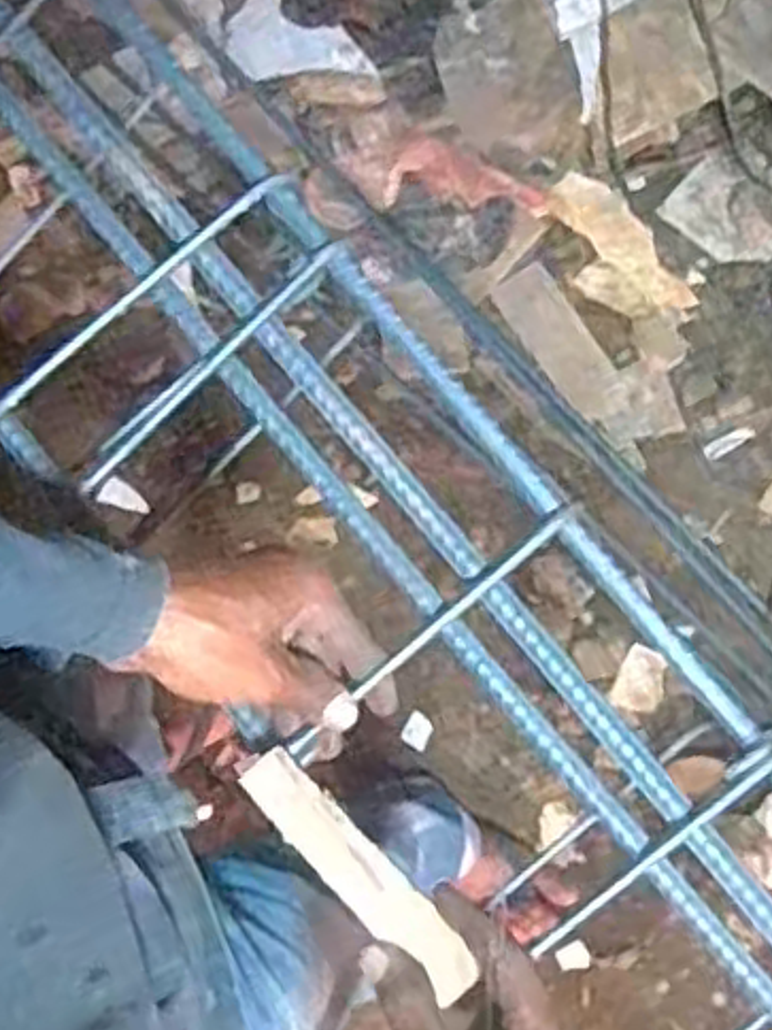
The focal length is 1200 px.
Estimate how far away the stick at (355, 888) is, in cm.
56.3
